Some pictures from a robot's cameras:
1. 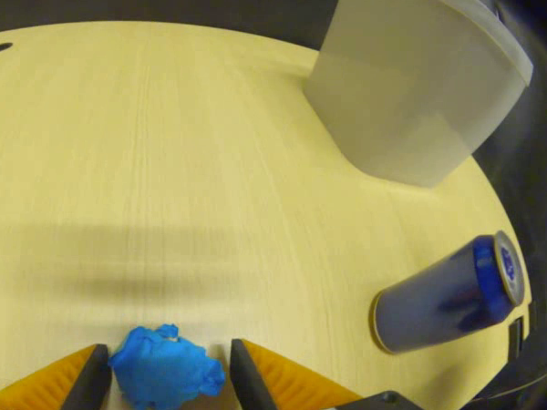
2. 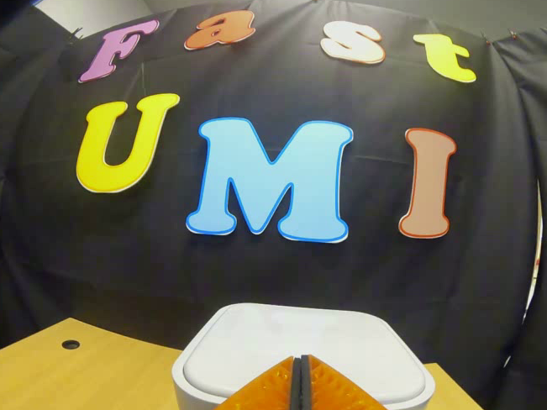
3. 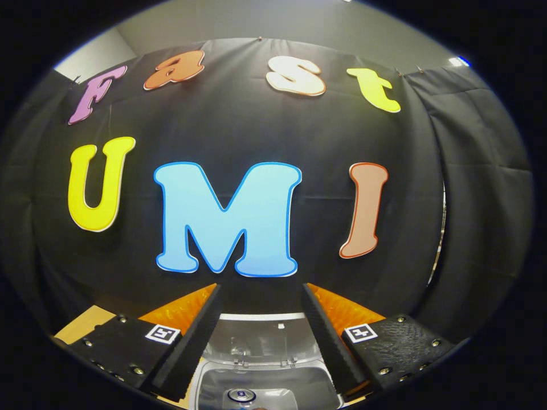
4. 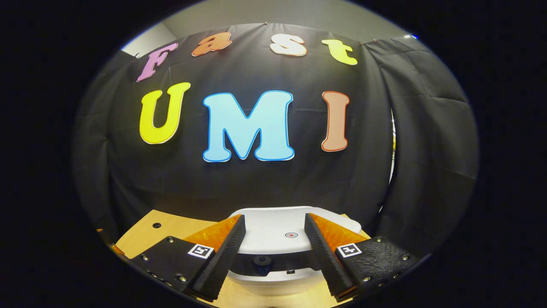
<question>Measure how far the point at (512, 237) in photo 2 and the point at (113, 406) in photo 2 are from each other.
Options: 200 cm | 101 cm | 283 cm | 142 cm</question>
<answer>101 cm</answer>
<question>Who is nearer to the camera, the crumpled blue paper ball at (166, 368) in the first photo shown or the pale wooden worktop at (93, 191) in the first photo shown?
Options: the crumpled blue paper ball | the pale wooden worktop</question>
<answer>the crumpled blue paper ball</answer>
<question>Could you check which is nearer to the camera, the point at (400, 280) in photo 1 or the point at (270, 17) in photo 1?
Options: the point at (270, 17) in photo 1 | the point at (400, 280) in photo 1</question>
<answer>the point at (400, 280) in photo 1</answer>
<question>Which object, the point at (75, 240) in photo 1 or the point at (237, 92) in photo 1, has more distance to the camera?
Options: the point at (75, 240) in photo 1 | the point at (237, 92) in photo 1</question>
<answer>the point at (237, 92) in photo 1</answer>
